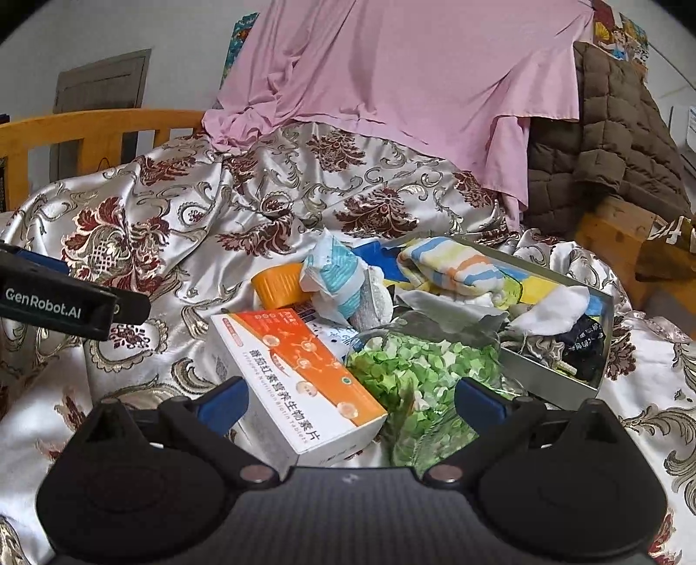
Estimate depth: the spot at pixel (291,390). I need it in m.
0.197
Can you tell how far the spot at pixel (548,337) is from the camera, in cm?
27.2
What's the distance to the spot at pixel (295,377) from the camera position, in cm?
20.8
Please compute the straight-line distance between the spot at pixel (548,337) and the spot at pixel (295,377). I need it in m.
0.238
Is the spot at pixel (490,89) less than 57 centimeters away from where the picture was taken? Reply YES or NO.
NO.
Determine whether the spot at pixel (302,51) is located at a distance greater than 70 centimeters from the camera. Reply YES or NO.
YES.
